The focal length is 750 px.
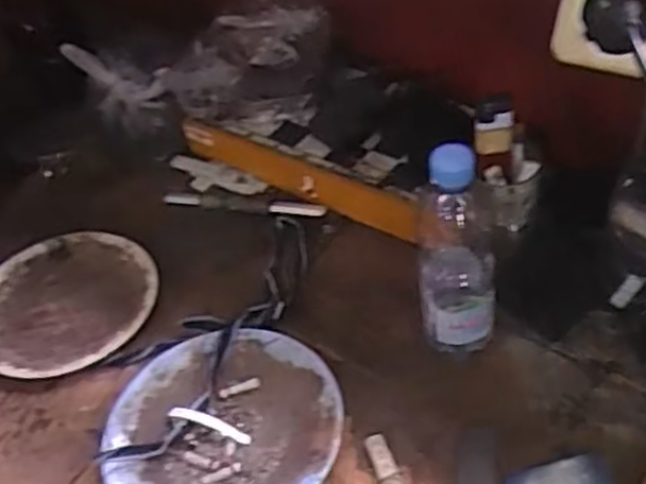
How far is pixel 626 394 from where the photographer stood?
63.1cm

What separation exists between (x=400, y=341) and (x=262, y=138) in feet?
1.014

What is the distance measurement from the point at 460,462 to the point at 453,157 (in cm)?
25.9

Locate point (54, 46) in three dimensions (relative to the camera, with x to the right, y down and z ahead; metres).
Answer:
(-0.296, -0.222, 0.912)

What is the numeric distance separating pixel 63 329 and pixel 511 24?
1.774ft

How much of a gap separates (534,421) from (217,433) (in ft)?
0.902

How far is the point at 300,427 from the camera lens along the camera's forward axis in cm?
65.8

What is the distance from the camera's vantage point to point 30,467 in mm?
682

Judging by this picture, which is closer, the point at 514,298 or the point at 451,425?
the point at 451,425

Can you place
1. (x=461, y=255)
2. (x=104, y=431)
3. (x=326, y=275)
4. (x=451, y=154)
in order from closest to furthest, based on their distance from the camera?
(x=451, y=154) → (x=461, y=255) → (x=104, y=431) → (x=326, y=275)

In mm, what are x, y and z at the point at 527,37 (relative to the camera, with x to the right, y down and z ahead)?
(224, -225, 795)

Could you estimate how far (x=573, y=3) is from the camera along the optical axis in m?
0.360

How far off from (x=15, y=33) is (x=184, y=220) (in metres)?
0.313

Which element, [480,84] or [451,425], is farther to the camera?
[480,84]

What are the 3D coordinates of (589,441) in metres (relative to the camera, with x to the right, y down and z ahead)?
(0.225, 0.169, 0.605)

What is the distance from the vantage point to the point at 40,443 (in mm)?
700

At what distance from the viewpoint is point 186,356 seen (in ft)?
2.328

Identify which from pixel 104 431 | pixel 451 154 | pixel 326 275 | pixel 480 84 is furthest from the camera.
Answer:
pixel 480 84

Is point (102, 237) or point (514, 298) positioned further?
point (102, 237)

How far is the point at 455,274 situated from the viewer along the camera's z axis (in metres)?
0.615

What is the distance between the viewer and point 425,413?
65.8 centimetres

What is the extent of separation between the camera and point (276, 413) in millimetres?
674

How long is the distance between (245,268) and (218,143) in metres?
0.173
